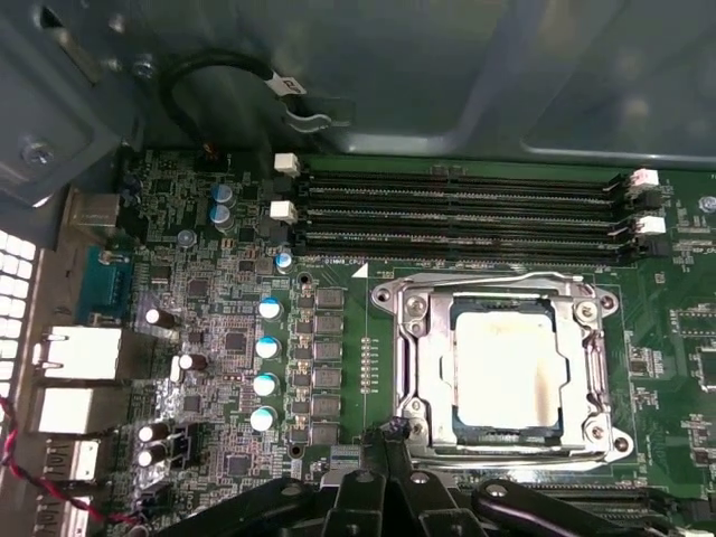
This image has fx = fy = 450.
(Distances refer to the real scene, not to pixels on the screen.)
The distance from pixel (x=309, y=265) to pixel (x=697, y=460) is 17.3cm.
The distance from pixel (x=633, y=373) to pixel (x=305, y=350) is 13.5cm.
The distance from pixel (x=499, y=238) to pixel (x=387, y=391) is 8.0cm.
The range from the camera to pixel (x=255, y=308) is 18.0cm.
